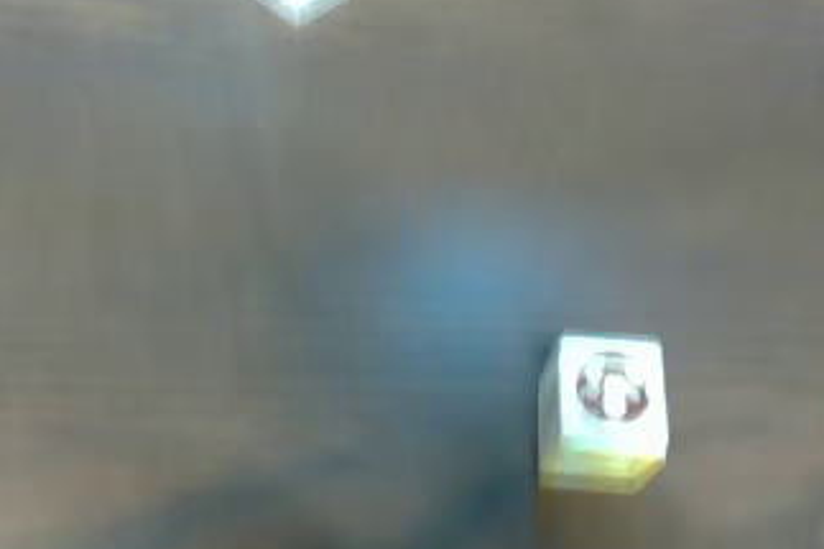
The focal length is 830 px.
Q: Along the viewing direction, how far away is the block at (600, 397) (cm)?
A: 22.6 centimetres.
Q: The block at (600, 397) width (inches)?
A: About 1.4 inches across.
